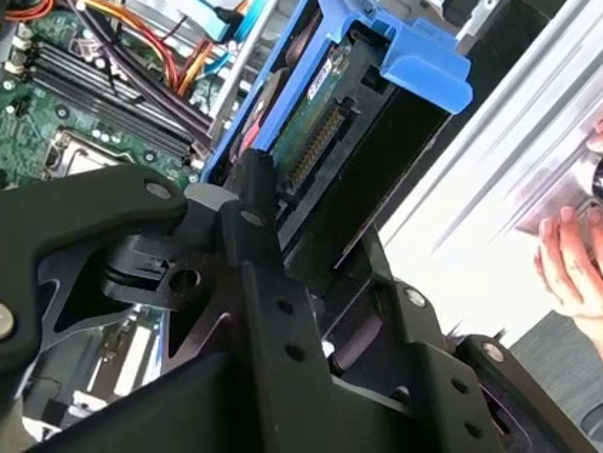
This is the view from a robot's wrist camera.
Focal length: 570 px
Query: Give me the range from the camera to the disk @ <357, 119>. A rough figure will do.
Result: 5 in
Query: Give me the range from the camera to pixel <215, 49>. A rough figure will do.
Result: 14 in
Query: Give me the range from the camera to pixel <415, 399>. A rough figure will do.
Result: 4 in
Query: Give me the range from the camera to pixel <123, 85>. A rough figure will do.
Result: 16 in
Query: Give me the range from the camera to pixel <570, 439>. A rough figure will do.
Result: 4 in
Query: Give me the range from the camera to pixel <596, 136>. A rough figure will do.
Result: 17 in
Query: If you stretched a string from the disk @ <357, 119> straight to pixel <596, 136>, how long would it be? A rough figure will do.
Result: 15 in
